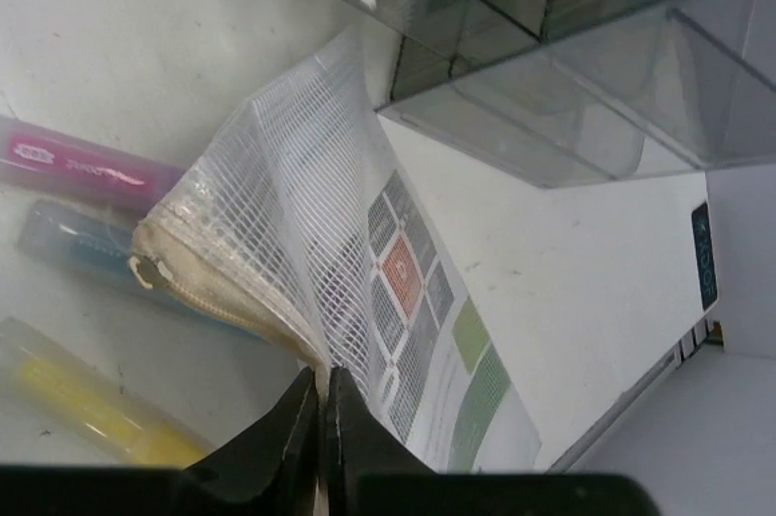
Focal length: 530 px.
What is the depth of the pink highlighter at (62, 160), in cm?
21.9
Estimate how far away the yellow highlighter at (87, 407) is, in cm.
21.6
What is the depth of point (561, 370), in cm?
42.0
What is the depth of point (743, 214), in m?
0.52
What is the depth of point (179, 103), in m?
0.24
